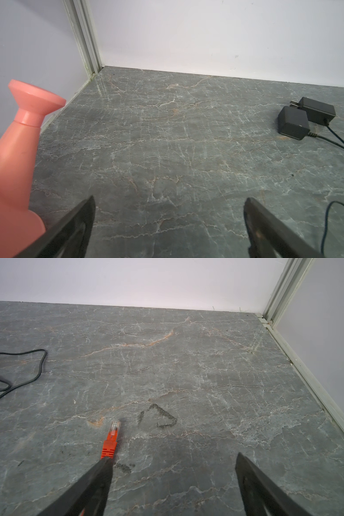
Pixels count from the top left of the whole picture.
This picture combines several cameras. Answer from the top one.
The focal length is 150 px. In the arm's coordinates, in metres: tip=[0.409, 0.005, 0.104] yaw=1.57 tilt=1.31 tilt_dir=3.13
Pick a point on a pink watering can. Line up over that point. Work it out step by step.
Pink watering can: at (7, 164)
Where the gripper would land: (162, 246)
Offset right in the picture ≈ -0.129 m
Offset up in the picture ≈ 0.037 m
Picture right, in the arm's axes = (cos(yaw), sin(yaw)) = (cos(1.57), sin(1.57)) = (0.001, 1.000)
Picture up, in the arm's axes = (-sin(yaw), cos(yaw)) = (-1.000, 0.001)
Move = offset right * picture right + offset up * picture up = -0.129 * (0.001, 1.000) + 0.037 * (-1.000, 0.001) = (-0.037, -0.129) m
Goal = tip + move = (0.409, 0.005) + (-0.037, -0.129) = (0.372, -0.124) m
Distance to move = sqrt((-0.037)^2 + (-0.129)^2) = 0.134 m
Lined up already (within 0.02 m)? 0.134 >= 0.02, so no
